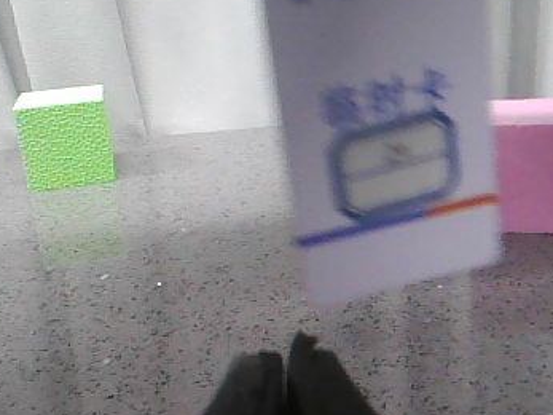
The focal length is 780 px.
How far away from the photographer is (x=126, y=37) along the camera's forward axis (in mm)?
647

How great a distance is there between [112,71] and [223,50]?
9.5cm

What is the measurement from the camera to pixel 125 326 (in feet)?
1.250

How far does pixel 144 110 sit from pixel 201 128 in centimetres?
5.2

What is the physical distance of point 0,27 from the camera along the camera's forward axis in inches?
25.40

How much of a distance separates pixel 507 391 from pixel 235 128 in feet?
1.380

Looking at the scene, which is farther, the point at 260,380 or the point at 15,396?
the point at 15,396

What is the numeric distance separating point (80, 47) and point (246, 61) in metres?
0.137

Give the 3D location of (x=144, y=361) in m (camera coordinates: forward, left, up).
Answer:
(0.355, 0.060, -0.070)

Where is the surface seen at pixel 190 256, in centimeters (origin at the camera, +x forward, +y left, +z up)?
(44.1, 4.9, -2.7)

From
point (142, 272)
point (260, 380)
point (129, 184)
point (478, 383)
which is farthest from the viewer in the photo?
point (129, 184)

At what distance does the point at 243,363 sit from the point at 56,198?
18.09 inches

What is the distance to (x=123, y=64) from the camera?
25.88 inches

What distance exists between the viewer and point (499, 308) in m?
0.361

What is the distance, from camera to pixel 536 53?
2.040 feet

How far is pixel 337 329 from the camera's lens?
1.170 ft

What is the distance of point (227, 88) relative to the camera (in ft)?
2.232

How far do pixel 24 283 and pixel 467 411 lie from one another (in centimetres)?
24.8

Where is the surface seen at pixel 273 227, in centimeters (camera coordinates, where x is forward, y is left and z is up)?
(46.4, 0.2, -1.2)

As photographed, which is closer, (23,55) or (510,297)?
(510,297)

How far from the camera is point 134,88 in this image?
0.670m

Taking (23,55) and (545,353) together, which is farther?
(23,55)

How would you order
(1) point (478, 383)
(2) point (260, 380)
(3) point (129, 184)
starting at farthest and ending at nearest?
(3) point (129, 184)
(1) point (478, 383)
(2) point (260, 380)
